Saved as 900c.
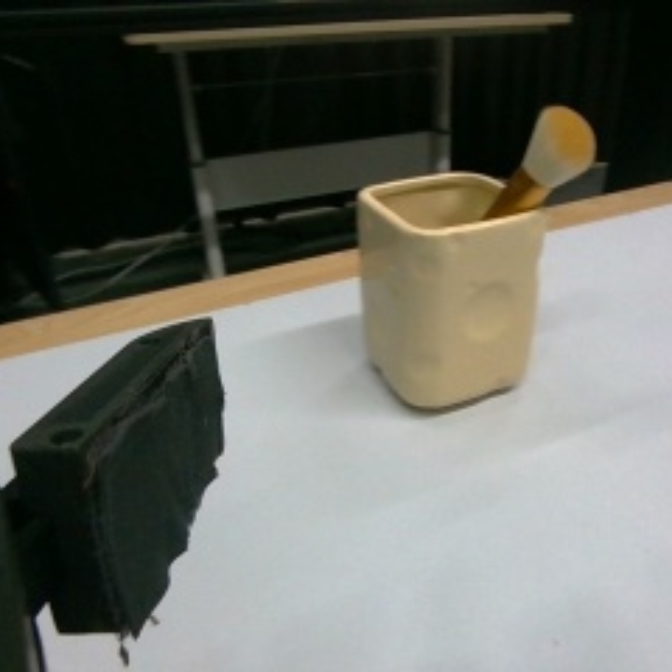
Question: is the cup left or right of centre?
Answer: right

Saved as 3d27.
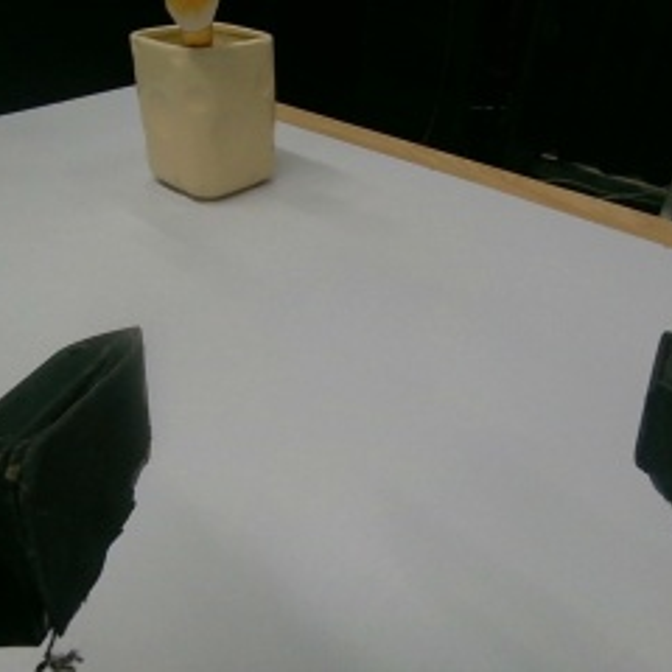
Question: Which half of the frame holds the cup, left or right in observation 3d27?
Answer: left

